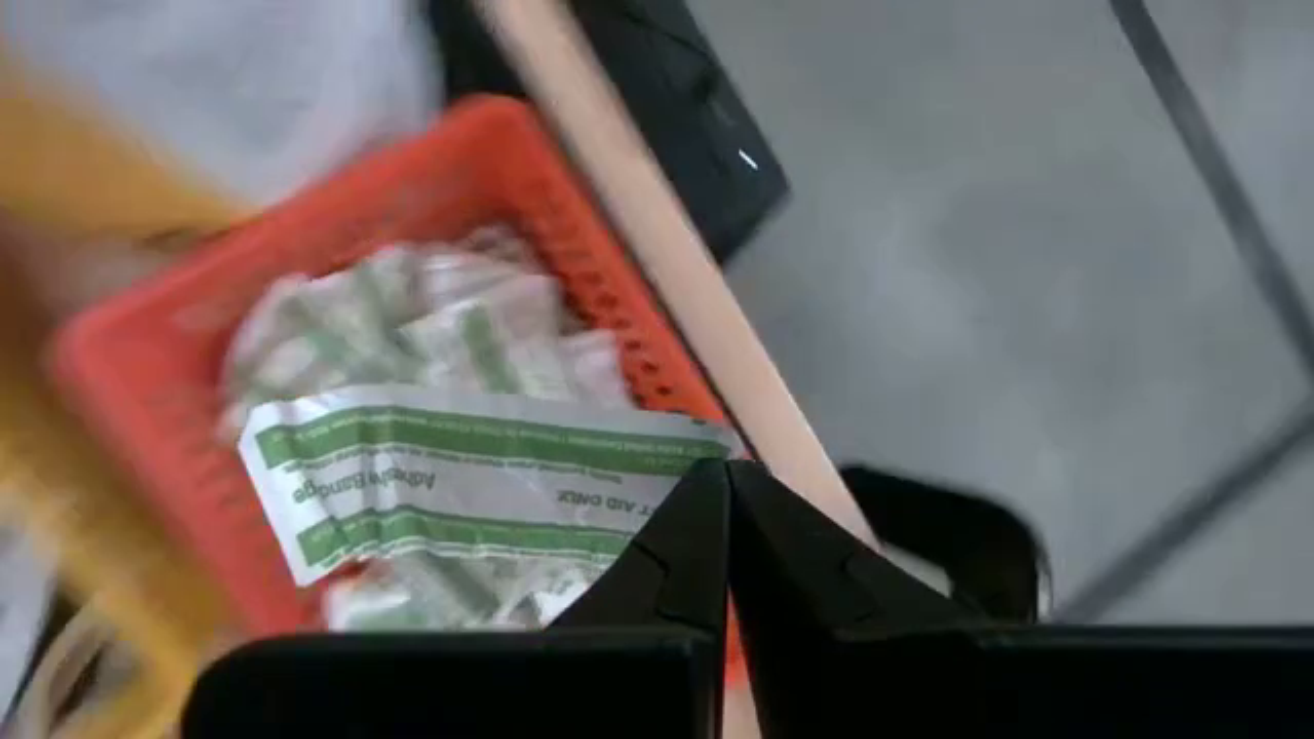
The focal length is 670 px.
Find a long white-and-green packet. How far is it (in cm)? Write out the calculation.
Pixel: (399, 469)
Edge pixels: (484, 394), (495, 555)
Span in pixels = √((495 − 484)² + (555 − 394)²) = 161 px
True span ≈ 3.8 cm
Distance from the camera = focal length × true span ÷ span in pixels = 670 × 3.8 ÷ 161 = 15.8 cm
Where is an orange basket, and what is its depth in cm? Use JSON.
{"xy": [481, 173], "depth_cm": 17.2}
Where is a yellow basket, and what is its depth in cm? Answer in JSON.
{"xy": [130, 573], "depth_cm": 14.4}
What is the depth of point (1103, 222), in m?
1.20
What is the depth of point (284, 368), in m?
0.15
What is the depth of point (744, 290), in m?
1.04
